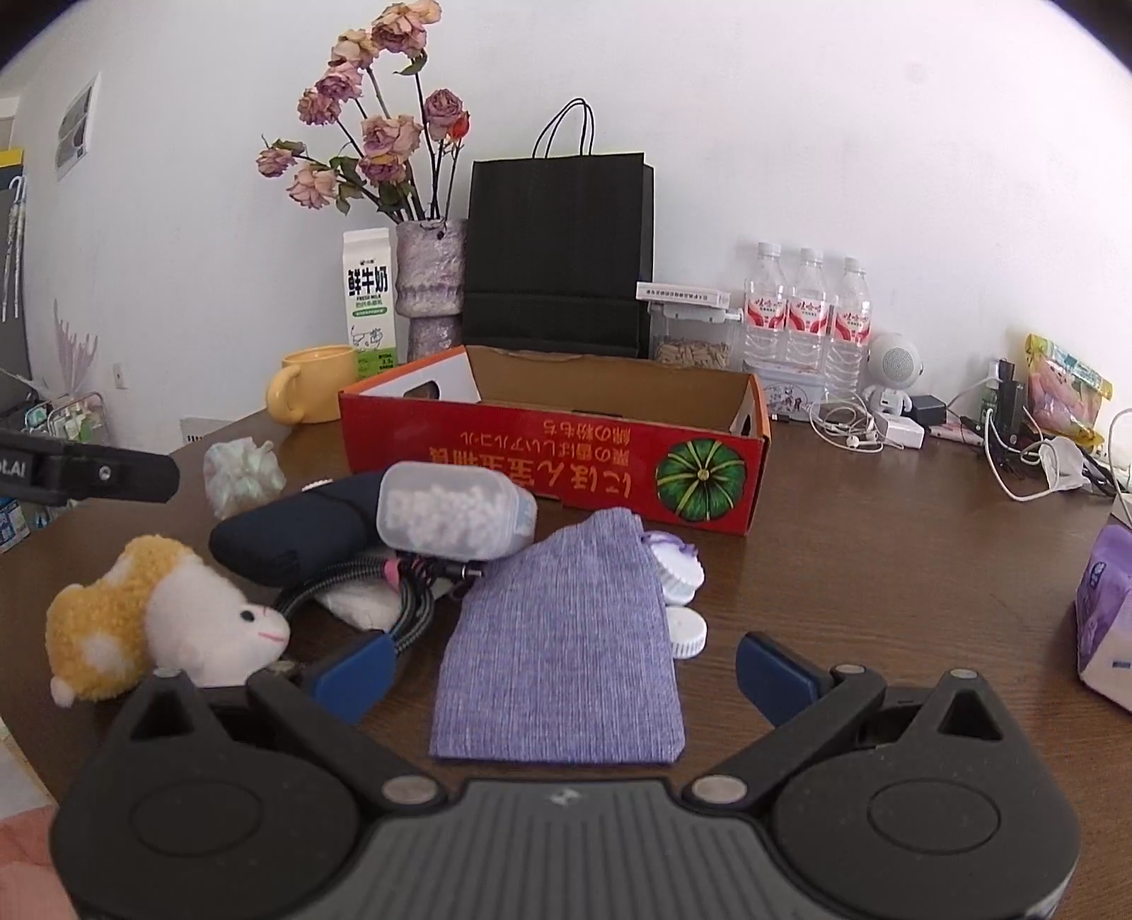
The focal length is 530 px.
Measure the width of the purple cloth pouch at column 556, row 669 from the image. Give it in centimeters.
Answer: ~9.4 cm
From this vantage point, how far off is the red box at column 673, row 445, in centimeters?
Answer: ~33.0 cm
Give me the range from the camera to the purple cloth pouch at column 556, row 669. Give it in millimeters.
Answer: ~209 mm
